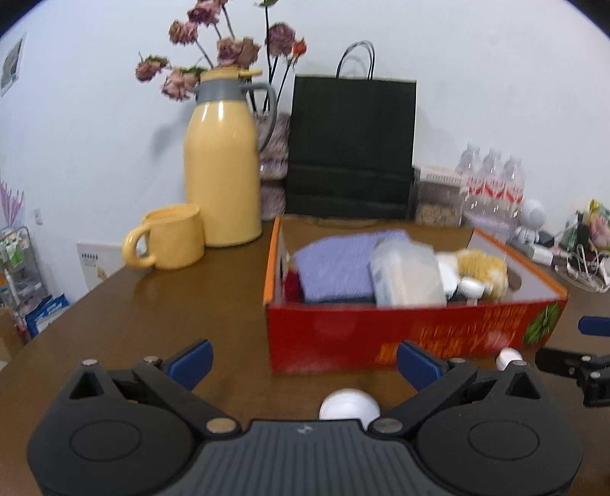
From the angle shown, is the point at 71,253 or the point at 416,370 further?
the point at 71,253

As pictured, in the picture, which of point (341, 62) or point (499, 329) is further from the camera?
point (341, 62)

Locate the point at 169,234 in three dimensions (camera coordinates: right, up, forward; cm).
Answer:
(-19.6, 5.9, 37.0)

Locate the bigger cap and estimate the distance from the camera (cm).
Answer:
(349, 405), 18.0 cm

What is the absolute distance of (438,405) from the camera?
0.219 ft

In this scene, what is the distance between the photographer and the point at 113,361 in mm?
217

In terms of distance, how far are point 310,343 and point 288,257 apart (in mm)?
219

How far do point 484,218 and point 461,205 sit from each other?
3.01 inches

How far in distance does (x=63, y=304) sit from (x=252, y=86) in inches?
55.19

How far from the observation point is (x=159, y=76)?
59.2 centimetres

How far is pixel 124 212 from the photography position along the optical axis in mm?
811

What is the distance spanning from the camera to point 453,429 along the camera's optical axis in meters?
0.054

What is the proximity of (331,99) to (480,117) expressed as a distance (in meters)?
0.369

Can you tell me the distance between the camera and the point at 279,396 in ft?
0.671

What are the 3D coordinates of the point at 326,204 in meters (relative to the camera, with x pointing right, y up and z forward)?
(0.043, 0.147, 0.571)

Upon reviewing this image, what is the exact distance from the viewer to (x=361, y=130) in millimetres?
497

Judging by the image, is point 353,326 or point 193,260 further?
point 193,260

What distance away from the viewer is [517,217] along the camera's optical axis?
553 millimetres
